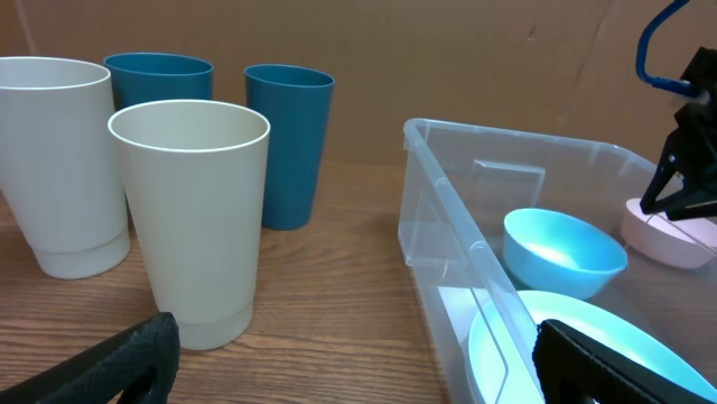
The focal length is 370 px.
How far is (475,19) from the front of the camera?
20.31 inches

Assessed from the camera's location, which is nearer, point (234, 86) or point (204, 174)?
point (204, 174)

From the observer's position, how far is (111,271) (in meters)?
0.325

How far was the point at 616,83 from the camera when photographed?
57.4cm

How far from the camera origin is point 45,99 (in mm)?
232

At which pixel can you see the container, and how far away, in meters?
(449, 225), 0.244 meters

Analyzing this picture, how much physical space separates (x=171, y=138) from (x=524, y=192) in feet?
1.275

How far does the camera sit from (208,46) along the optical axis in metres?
0.518

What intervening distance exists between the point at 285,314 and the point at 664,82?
409mm

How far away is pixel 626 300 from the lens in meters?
0.393

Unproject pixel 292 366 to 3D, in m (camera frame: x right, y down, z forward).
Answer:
(-0.050, 0.122, 0.270)

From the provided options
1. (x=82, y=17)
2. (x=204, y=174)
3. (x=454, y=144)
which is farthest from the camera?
(x=82, y=17)

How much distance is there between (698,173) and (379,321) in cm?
28.8

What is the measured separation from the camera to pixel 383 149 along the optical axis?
24.23 inches

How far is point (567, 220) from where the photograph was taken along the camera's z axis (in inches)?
16.61

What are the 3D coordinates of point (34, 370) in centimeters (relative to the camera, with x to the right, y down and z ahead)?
(-21.6, 11.1, 23.9)

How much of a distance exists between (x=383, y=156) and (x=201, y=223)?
440mm

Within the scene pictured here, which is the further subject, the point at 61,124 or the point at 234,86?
the point at 234,86
